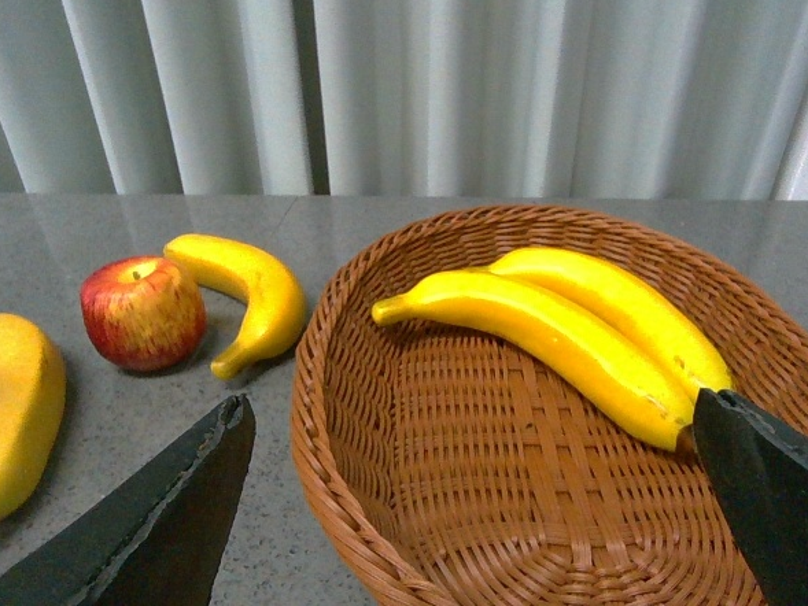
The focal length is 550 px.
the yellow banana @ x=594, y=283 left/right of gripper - Right.
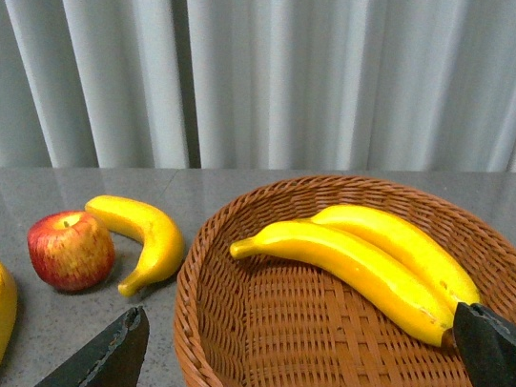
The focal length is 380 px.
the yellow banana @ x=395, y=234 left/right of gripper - Right.
